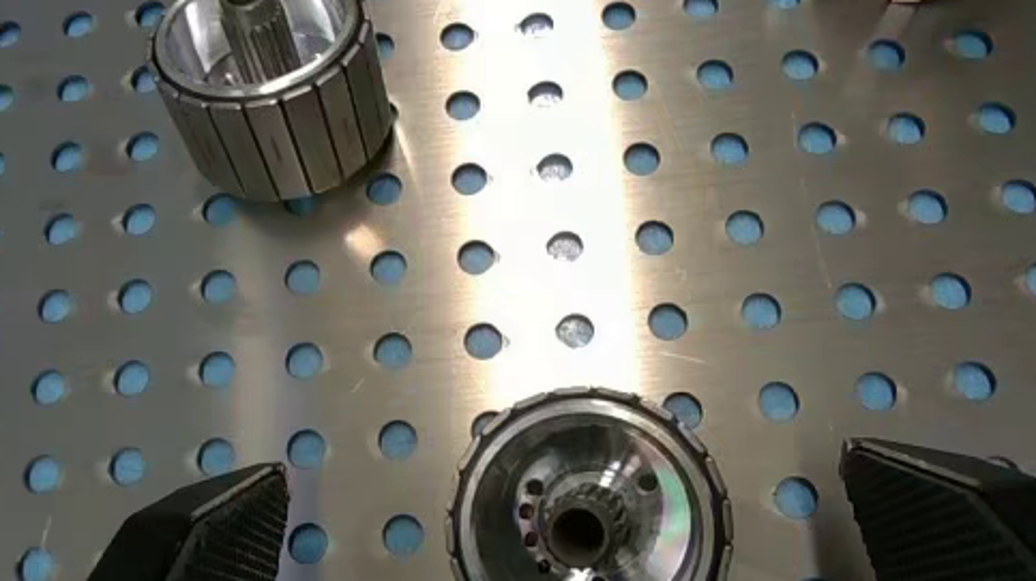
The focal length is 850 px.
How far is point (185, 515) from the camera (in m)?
0.081
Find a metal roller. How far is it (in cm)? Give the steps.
Location: (262, 56)
Endpoints: (169, 112), (375, 53)
Apparent span = √((375 - 169)² + (112 - 53)²) = 214 px
Real span ≈ 3.4 cm
Distance from the camera = focal length × real span / apparent span = 850 × 3.4 / 214 = 13.5 cm
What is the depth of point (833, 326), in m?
0.130
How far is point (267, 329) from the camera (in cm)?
14.0
